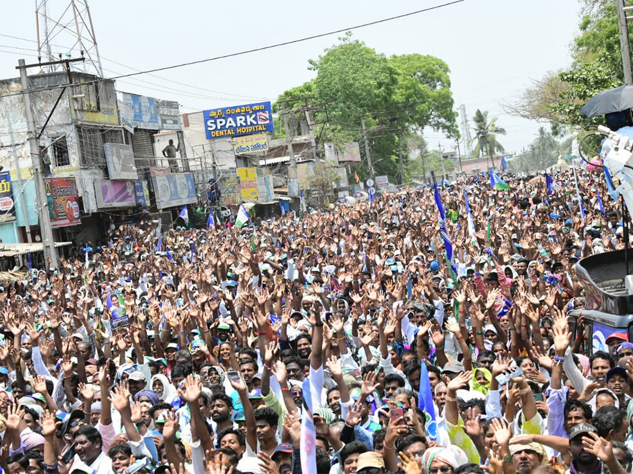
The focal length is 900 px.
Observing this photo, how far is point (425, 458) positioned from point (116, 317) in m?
7.57

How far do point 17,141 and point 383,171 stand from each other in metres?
40.5

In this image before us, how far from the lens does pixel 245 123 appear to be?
144 feet

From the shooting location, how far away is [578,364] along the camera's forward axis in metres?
6.00

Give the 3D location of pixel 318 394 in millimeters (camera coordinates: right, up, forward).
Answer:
(12, -1075, 6129)

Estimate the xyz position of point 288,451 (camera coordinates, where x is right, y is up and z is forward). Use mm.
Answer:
(-148, -1142, 4769)

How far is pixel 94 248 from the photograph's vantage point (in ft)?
94.2

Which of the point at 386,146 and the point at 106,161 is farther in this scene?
the point at 386,146

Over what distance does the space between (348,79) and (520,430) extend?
52625 mm

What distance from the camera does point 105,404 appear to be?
6.24 m

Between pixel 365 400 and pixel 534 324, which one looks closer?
pixel 365 400

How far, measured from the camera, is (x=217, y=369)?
722 centimetres

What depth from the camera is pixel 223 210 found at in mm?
39668

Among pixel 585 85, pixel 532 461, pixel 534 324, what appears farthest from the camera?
pixel 585 85

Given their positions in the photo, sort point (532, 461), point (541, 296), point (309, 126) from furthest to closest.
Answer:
point (309, 126) → point (541, 296) → point (532, 461)

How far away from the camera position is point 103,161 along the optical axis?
3085 cm

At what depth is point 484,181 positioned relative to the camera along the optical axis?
4116 centimetres

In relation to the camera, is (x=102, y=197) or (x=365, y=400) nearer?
(x=365, y=400)

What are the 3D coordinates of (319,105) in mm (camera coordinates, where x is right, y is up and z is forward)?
(155, 6929, 47126)

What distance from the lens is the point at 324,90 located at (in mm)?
57347

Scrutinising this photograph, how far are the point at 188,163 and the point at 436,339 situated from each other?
36213 mm

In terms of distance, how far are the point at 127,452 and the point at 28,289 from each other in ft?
37.9

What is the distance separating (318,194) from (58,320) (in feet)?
125
